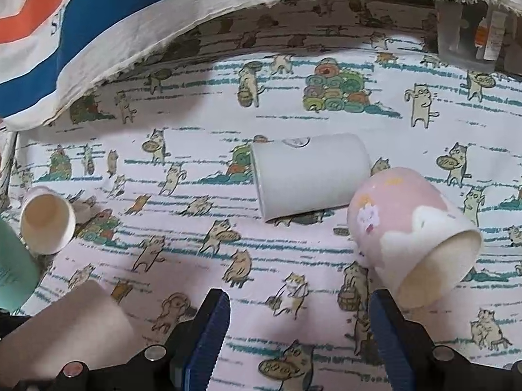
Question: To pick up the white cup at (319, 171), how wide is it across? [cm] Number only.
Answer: 7.1

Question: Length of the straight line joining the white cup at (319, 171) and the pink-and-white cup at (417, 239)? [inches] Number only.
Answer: 4.8

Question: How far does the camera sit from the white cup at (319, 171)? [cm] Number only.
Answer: 27.5

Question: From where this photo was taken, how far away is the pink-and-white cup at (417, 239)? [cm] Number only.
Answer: 18.2

